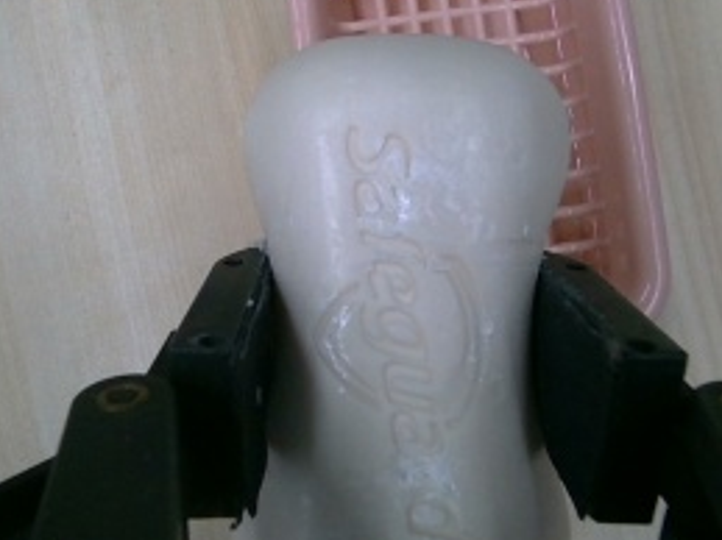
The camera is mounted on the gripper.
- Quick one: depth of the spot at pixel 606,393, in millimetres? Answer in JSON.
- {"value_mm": 66}
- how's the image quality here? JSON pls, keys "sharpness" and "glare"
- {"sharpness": "slightly soft, low resolution", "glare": "small shiny highlights on the pale surface"}
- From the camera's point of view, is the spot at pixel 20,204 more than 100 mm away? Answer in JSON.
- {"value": true}
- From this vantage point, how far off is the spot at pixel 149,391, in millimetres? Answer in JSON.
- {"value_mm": 63}
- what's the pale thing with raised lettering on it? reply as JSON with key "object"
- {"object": "bar of soap"}
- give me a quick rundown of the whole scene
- A whitish bar of Safeguard soap sits between two black gripper jaws. Behind it is a pink plastic dish with a grid-like base, on a light wood-look surface.
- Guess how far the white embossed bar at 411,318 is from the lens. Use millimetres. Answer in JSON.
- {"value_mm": 68}
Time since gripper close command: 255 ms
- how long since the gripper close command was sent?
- It has been 255 ms since the gripper close command.
